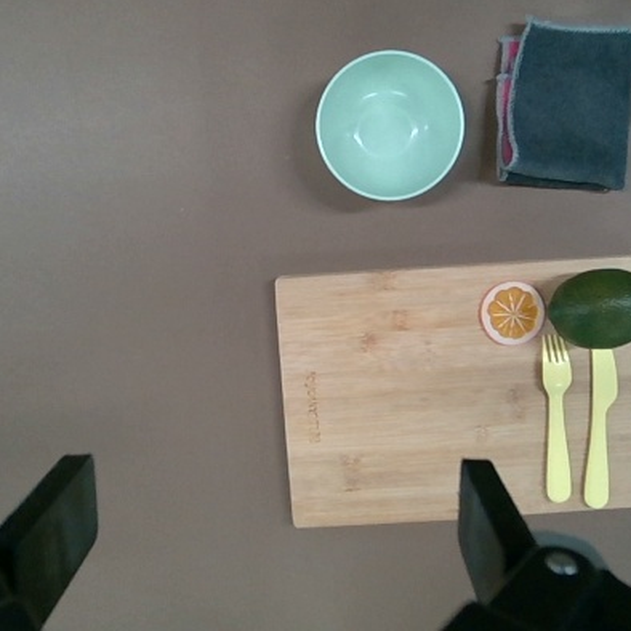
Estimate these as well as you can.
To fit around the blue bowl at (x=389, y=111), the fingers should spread 12.0 cm.
